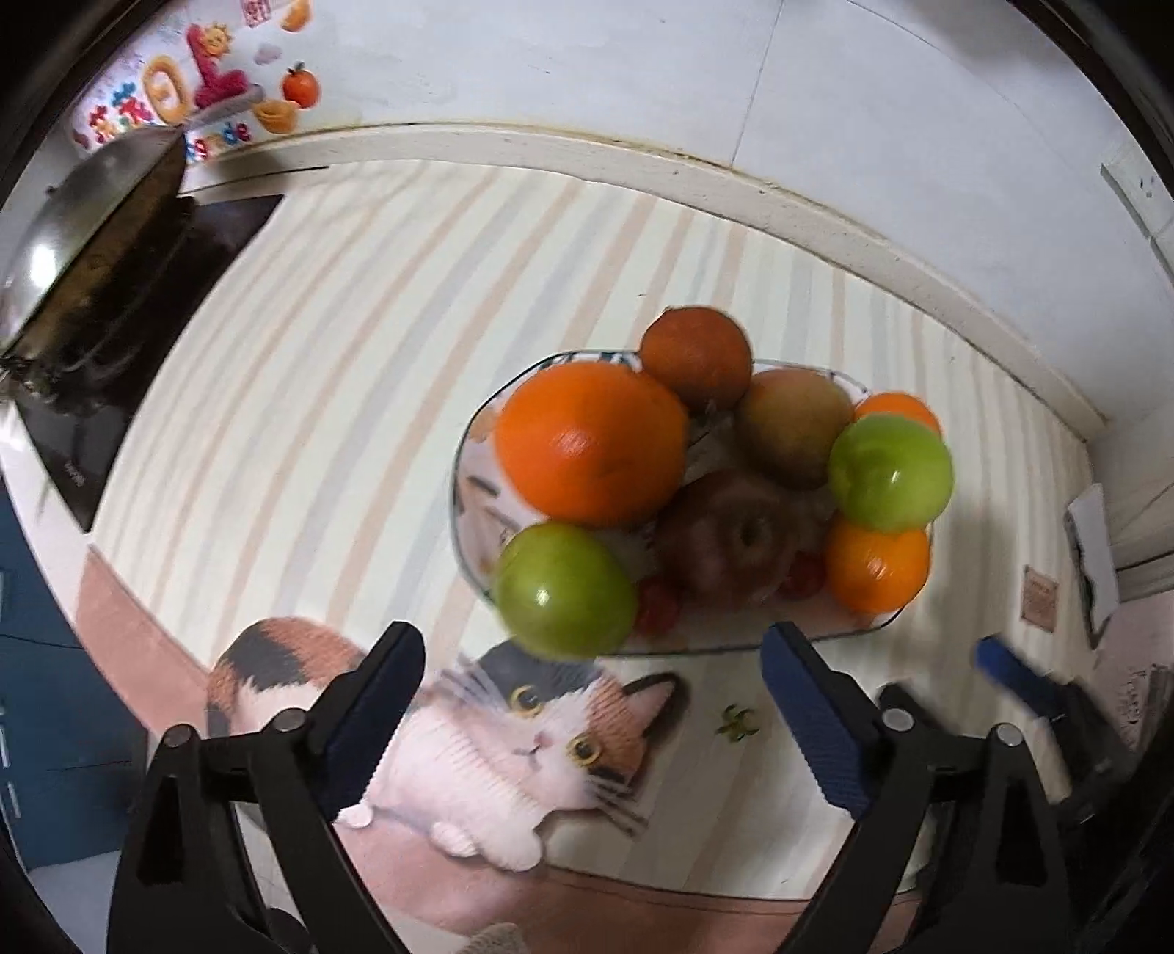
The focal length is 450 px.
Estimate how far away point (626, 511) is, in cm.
17.8
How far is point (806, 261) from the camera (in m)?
0.310
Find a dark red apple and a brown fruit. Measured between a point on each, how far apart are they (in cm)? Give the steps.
Dark red apple: at (727, 541), depth ~ 17.3 cm
Brown fruit: at (695, 349), depth ~ 19.2 cm
Difference across the image ~ 8.5 cm
Depth difference = 19.2 - 17.3 = 1.9 cm
Total distance = sqrt(difference across the image**2 + depth difference**2) = sqrt(8.5**2 + 1.9**2) = 8.7 cm
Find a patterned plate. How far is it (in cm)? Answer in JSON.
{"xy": [491, 511], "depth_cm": 21.9}
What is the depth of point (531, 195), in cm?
31.5
